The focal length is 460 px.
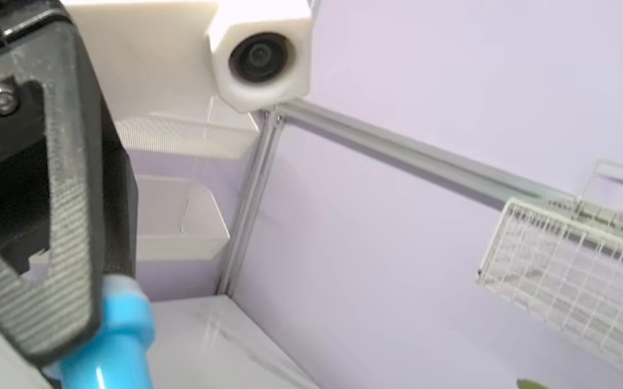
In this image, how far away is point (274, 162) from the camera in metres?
0.941

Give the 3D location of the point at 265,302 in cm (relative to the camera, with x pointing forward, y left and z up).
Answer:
(94.2, 9.8, -19.9)

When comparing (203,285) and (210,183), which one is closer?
(210,183)

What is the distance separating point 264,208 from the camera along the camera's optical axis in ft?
3.132

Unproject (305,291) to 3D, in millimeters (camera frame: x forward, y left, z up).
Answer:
(874, 19, -161)

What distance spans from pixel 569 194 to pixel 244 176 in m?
0.519

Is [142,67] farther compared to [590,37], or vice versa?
[590,37]

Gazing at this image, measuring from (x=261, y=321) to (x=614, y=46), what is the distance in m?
0.654

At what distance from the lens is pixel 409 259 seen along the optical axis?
2.470 ft

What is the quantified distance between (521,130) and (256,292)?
0.527 meters

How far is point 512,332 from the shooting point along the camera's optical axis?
26.32 inches

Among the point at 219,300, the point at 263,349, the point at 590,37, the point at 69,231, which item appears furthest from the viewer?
the point at 219,300

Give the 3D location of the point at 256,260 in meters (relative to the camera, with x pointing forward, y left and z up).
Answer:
(0.963, 0.118, -0.125)

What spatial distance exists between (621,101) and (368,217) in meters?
0.321

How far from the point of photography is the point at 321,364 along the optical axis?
2.760ft

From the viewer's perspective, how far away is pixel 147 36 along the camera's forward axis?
14.7cm

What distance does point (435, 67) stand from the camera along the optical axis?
0.733m

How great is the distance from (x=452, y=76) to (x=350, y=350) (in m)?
0.414

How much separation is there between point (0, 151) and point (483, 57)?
67.1 cm

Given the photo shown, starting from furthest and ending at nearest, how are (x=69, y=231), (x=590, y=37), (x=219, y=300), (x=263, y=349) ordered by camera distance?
(x=219, y=300) → (x=263, y=349) → (x=590, y=37) → (x=69, y=231)

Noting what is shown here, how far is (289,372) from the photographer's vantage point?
2.681 ft

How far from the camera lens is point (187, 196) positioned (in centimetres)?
81.6
